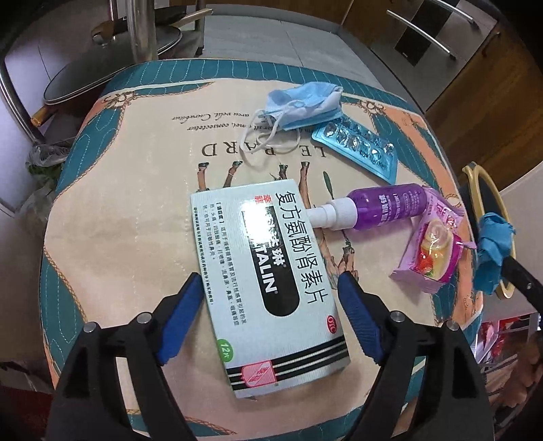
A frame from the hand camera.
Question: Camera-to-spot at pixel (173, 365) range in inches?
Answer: 3.8 inches

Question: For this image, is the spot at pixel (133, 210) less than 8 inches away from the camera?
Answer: yep

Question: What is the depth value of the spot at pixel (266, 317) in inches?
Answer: 4.0 inches

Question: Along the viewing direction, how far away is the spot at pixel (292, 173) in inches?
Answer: 6.5 inches

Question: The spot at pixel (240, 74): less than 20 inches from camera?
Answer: yep

